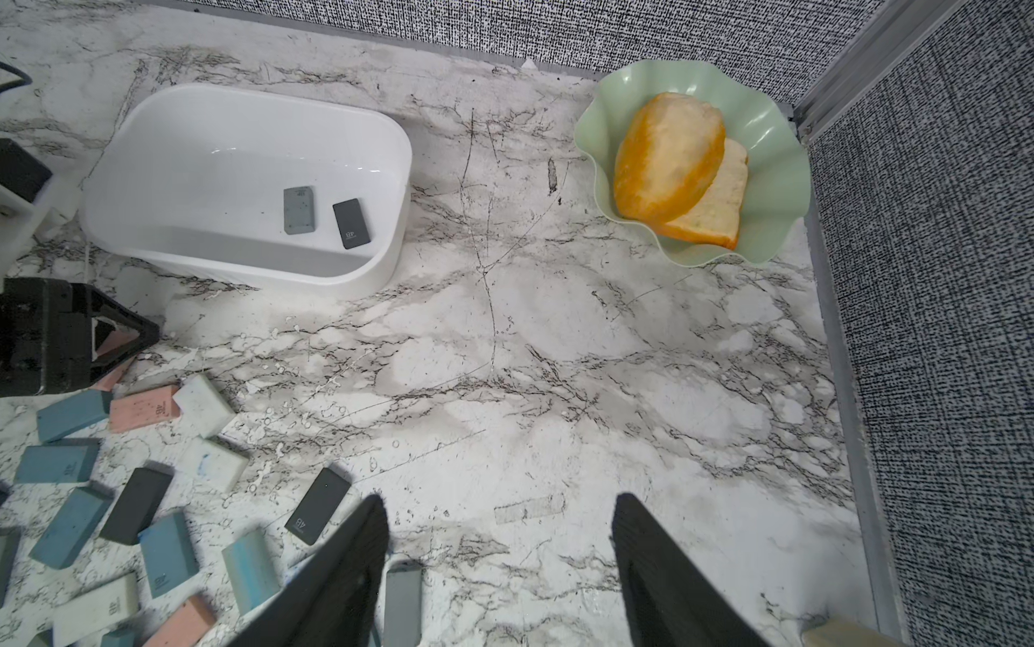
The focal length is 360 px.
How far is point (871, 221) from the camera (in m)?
0.395
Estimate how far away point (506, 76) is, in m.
0.450
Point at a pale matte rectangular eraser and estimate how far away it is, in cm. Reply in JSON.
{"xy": [206, 410], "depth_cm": 29.3}
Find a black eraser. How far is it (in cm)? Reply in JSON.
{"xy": [310, 517], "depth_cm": 27.4}
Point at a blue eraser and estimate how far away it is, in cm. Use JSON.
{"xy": [167, 549], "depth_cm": 26.0}
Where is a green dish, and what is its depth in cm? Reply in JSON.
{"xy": [777, 196], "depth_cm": 35.4}
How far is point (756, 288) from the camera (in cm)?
38.1
